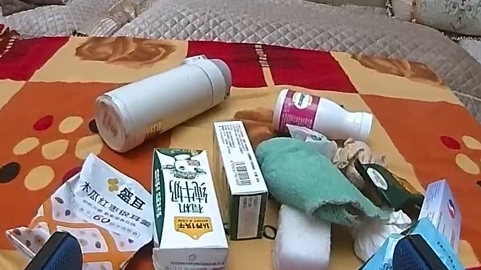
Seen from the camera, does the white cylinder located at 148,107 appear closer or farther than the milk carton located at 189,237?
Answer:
farther
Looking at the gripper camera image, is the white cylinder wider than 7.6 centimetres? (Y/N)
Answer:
N
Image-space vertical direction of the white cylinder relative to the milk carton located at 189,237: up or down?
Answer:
up
